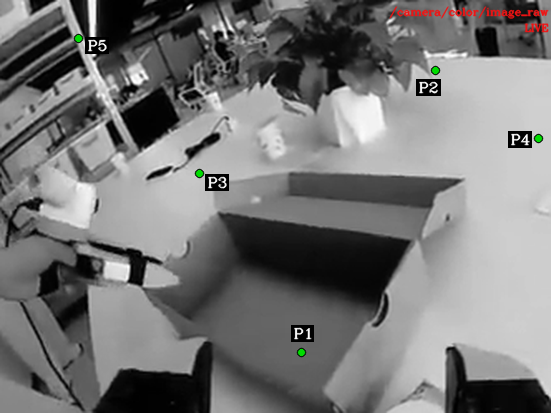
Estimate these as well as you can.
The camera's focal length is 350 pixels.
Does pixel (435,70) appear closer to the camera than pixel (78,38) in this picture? yes
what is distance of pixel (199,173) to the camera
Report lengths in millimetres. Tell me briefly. About 940 mm from the camera.
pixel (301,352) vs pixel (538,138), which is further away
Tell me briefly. pixel (538,138)
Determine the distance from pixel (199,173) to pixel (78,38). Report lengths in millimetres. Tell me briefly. Straight line: 1617 mm.
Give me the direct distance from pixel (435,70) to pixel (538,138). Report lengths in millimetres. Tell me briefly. roughly 540 mm
